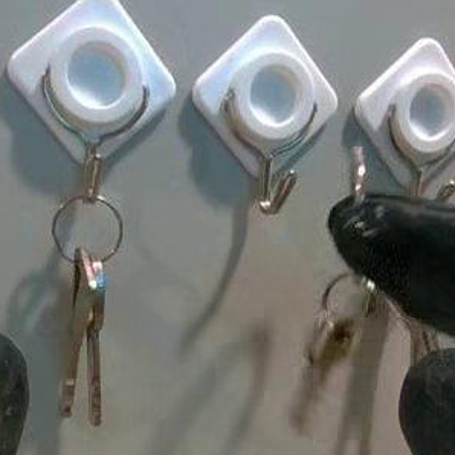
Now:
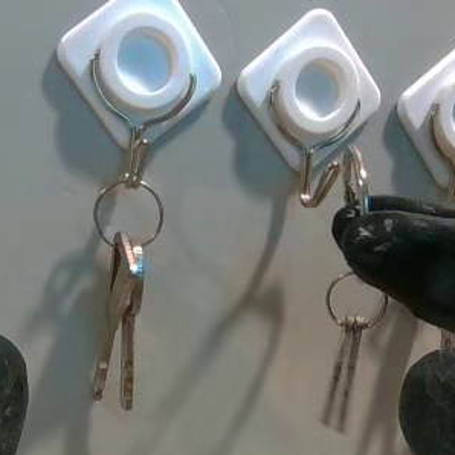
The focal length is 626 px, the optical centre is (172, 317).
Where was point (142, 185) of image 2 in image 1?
[99, 200]
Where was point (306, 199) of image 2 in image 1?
[266, 206]
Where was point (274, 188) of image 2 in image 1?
[233, 196]
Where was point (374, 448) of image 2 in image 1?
[350, 451]
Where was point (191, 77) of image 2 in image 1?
[144, 88]
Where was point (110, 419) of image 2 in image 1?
[80, 435]
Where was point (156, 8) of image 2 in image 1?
[105, 22]
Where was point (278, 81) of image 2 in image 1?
[233, 89]
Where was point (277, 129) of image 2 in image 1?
[234, 136]
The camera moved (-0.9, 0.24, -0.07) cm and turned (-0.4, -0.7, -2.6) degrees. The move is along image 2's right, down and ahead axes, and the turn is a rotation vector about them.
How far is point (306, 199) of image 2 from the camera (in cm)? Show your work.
Same point in image 1: (266, 206)
Lens distortion: small
Without the rotation = (266, 206) rotated by (0.4, 0.7, 2.6) degrees = (279, 206)
Parallax in x = 279 - 306 = -27 px
Pixels from centre = 279 - 172 = 107 px
Depth = (focal length * move right - pixels from centre * move ahead) / parallax = (626 * (-0.9) - 107 * (-0.07)) / (-27) = (-563.4 - (-7.49)) / (-27) = -555.91 / (-27) = 20.6 cm
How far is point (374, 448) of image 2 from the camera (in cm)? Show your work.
Same point in image 1: (350, 451)
Lens distortion: small
Without the rotation = (350, 451) rotated by (0.4, 0.7, 2.6) degrees = (352, 455)
Parallax in x = 352 - 374 = -22 px
Pixels from centre = 352 - 172 = 180 px
Depth = (focal length * move right - pixels from centre * move ahead) / parallax = (626 * (-0.9) - 180 * (-0.07)) / (-22) = (-563.4 - (-12.6)) / (-22) = -550.8 / (-22) = 25.0 cm
